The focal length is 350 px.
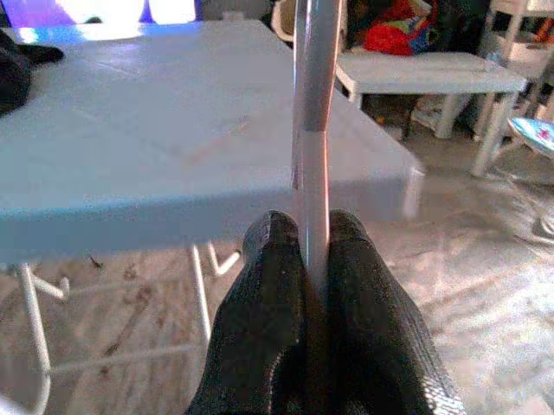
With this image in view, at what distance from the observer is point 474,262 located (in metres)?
1.168

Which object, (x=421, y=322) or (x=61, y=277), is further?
(x=61, y=277)

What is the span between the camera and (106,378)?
854 mm

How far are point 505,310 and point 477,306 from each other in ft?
0.251

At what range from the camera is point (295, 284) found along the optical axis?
0.064 m

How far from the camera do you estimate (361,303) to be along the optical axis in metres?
0.060

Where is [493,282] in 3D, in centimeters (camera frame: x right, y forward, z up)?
(68.5, 109.7, -24.9)

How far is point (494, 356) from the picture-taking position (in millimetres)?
896

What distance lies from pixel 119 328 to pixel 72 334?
126 millimetres

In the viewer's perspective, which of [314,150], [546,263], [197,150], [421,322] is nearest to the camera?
[421,322]

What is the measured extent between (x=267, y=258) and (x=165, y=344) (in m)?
0.975

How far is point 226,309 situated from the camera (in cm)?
6.2

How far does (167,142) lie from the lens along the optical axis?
28.5 centimetres

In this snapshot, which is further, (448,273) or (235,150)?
(448,273)

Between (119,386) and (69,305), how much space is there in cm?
33.6

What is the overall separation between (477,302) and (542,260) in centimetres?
34.6

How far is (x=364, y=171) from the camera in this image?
0.799 feet

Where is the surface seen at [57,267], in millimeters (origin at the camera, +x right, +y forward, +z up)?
(-733, 1166, -215)

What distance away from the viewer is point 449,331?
3.129ft

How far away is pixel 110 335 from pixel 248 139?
889 mm

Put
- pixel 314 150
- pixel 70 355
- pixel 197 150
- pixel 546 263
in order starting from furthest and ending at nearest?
pixel 546 263, pixel 70 355, pixel 197 150, pixel 314 150

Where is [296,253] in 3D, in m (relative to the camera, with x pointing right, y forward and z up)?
(0.004, 0.073, -0.011)

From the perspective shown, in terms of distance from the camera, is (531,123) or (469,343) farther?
(531,123)
